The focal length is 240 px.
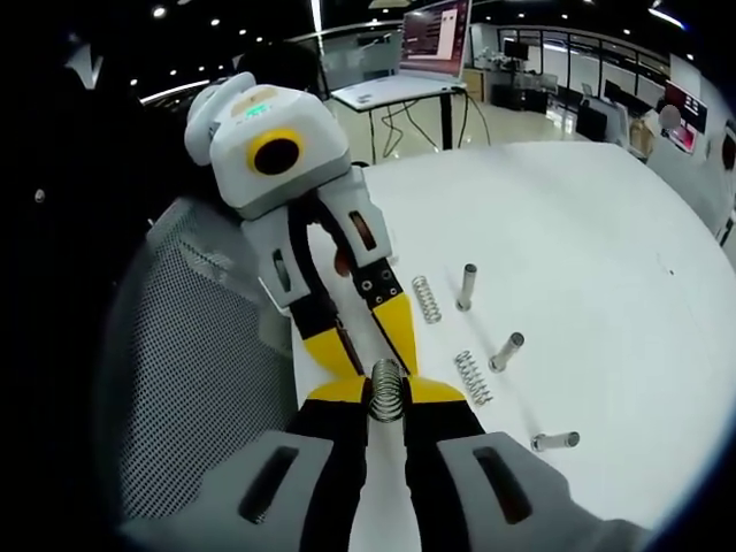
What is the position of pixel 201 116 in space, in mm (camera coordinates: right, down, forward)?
(-90, -81, 81)

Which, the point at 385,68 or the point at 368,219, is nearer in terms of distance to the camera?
the point at 368,219

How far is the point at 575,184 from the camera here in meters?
0.35

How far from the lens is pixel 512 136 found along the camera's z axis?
2232 mm

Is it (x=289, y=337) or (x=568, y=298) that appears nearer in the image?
(x=568, y=298)

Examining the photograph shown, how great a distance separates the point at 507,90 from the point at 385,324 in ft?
16.55

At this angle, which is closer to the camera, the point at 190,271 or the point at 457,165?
the point at 190,271

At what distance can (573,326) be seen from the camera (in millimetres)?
193

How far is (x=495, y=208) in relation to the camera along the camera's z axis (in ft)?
1.10

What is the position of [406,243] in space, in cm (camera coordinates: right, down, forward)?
(3.9, -4.0, 31.5)

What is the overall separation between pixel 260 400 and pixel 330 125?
237mm

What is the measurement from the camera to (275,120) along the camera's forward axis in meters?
0.08

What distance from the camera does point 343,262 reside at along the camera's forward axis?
0.545ft

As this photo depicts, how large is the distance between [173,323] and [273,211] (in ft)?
0.45

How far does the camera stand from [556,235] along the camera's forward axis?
27.8cm

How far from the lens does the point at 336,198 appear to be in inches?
5.52

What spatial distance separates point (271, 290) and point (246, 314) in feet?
0.44
